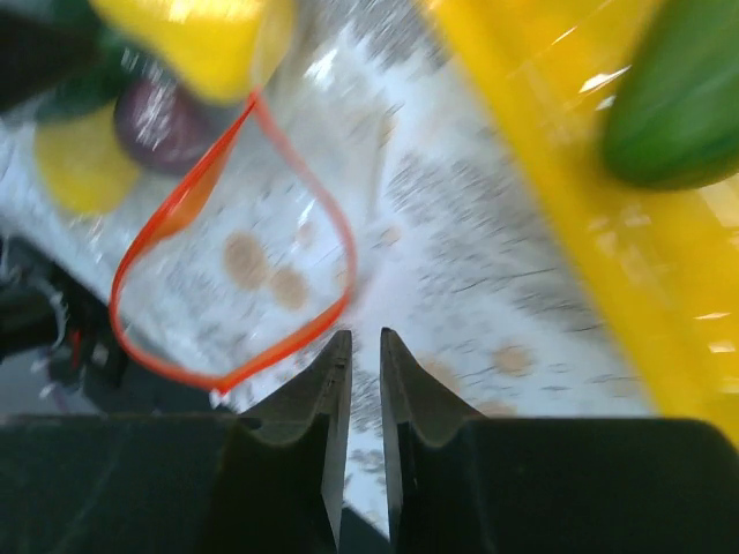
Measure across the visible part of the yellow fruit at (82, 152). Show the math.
Actual span ≈ 6.0 cm
Edges: (70, 121), (106, 211)
Apparent span = √((106 - 70)² + (211 - 121)²) = 97 px
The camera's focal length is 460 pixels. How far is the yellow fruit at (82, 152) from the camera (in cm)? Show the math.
Distance from the camera = focal length × actual span / apparent span = 460 × 6.0 / 97 = 28.5 cm
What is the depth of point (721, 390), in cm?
18.1
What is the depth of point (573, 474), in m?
0.031
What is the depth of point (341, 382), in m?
0.103
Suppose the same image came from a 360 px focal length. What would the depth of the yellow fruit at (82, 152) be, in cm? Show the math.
Distance from the camera = focal length × actual span / apparent span = 360 × 6.0 / 97 = 22.3 cm
